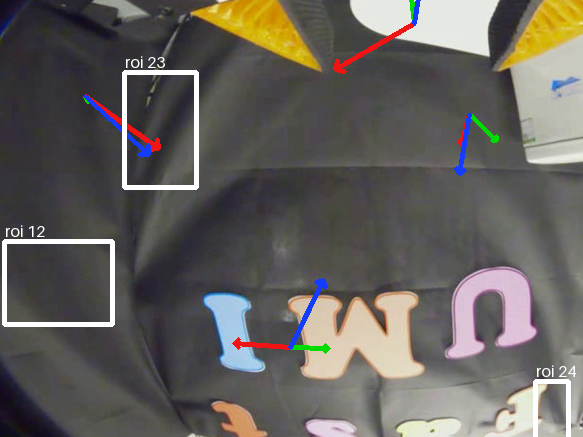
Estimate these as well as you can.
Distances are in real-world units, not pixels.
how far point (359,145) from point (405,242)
300 mm
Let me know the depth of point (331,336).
755 mm
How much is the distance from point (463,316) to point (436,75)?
765 mm
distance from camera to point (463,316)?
716 mm
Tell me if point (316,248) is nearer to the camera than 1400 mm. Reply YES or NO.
YES
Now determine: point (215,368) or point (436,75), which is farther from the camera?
point (215,368)
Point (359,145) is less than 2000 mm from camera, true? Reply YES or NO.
YES
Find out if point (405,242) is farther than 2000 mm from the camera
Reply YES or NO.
NO
